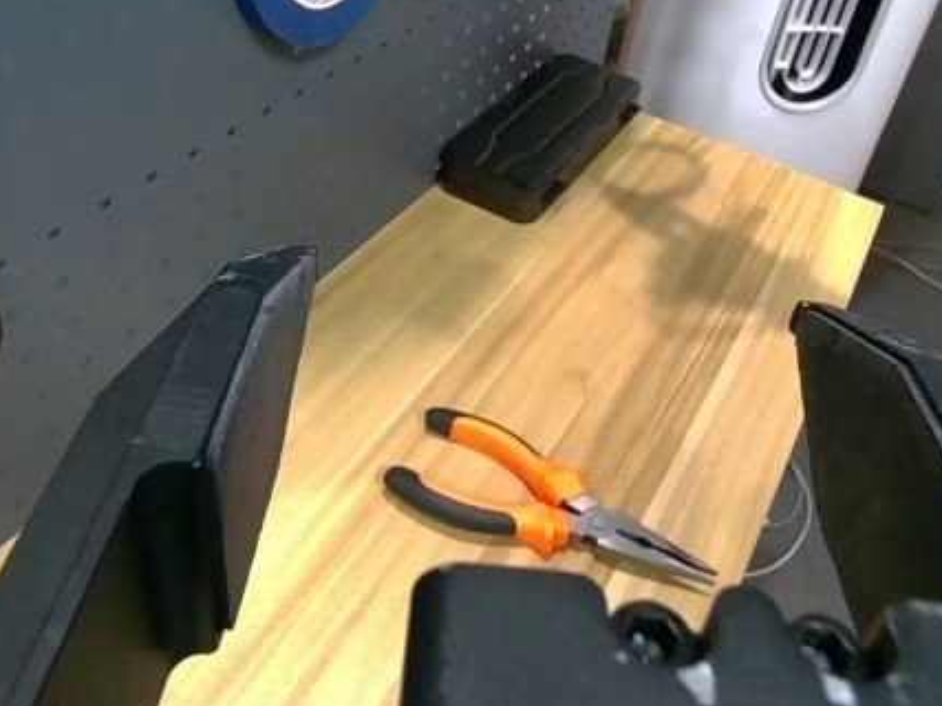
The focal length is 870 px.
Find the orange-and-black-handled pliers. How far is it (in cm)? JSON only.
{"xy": [561, 512], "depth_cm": 42.4}
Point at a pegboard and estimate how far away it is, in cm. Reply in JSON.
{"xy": [140, 142], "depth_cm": 35.6}
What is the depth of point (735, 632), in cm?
6.0
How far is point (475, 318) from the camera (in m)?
0.552
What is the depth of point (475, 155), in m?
0.615
